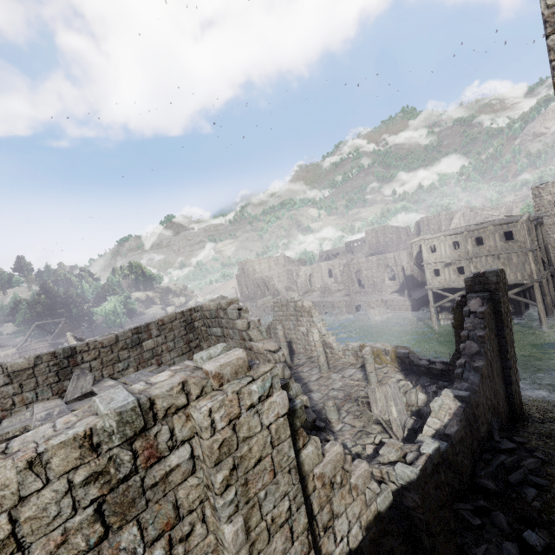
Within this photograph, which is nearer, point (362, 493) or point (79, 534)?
point (79, 534)

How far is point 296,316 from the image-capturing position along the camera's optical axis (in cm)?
2350

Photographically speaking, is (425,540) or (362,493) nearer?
(362,493)

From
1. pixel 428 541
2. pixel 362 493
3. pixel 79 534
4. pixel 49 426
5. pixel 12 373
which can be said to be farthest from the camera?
pixel 12 373

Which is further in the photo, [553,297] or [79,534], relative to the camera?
[553,297]

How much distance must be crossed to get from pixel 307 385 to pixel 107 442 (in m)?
16.3

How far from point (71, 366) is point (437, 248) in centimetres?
3339

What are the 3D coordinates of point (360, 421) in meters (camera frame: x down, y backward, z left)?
(6.64, -12.84, -3.83)

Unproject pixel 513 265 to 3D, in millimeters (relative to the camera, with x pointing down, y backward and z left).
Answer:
(-1096, -25969, -22114)

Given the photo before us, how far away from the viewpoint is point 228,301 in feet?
39.3

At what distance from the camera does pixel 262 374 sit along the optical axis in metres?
3.96

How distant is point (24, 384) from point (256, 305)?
65116 mm

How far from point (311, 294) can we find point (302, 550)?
63519 millimetres

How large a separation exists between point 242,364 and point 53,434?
2185mm

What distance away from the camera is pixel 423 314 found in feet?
122

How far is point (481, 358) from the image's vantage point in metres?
11.0

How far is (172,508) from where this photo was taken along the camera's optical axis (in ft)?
10.8

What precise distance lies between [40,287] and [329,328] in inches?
3016

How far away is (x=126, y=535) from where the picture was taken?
2975 millimetres

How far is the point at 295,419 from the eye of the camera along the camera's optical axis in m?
4.58

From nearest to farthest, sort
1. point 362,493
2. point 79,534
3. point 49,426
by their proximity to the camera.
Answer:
1. point 79,534
2. point 49,426
3. point 362,493

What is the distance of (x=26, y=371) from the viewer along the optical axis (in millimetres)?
9680

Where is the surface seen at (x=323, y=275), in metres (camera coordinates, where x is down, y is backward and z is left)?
(-0.60, -77.31, -12.68)
